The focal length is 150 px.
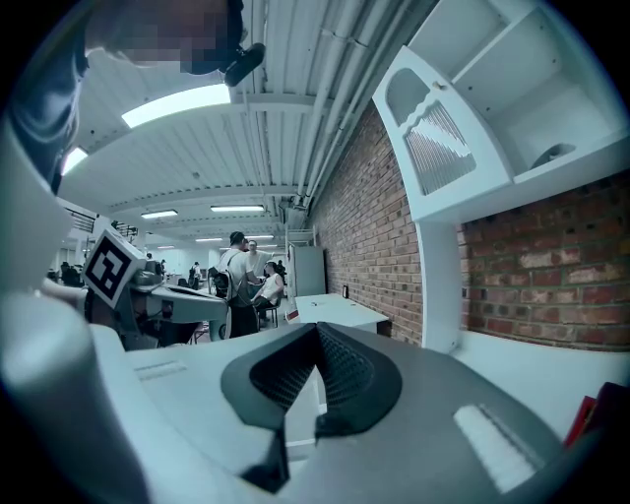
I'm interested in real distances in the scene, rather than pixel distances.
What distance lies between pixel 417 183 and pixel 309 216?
349.3 centimetres

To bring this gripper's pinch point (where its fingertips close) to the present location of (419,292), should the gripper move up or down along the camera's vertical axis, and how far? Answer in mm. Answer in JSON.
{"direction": "down", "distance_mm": 188}

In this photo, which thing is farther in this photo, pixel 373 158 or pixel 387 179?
pixel 373 158

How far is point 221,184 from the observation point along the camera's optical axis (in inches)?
102.95

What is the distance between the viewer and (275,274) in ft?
9.178

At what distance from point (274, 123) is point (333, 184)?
1125 millimetres

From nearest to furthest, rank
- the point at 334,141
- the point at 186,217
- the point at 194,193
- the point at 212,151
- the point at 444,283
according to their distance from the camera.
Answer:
the point at 444,283, the point at 334,141, the point at 212,151, the point at 194,193, the point at 186,217

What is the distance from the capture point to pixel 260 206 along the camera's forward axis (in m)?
3.068

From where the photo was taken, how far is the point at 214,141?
5.001 ft

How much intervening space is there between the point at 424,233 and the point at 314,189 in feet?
7.466

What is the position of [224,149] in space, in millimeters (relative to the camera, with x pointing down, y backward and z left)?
(-1476, -1727, 1353)

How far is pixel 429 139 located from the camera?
0.313 meters

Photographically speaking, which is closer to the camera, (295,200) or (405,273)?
(405,273)

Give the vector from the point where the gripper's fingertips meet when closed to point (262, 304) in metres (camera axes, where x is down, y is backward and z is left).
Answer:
(0.952, -2.435, 0.999)

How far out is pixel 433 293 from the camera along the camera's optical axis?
0.393 meters

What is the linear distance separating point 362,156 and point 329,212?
110.9 cm

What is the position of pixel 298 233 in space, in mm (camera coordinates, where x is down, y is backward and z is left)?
(-347, -3181, 401)

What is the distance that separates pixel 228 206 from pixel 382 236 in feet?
10.270

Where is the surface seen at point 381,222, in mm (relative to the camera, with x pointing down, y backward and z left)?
(-201, -1050, -478)

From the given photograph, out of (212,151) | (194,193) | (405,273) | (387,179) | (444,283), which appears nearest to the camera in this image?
(444,283)

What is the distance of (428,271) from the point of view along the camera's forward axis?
39.8 cm

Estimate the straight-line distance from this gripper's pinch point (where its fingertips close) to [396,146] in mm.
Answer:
611

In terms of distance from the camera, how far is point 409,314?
2.586ft

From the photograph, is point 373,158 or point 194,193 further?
point 194,193

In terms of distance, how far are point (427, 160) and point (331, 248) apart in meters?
1.916

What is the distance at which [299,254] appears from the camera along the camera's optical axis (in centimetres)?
240.5

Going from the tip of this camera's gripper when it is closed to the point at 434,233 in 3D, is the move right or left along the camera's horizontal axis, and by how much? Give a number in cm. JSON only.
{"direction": "right", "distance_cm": 40.0}
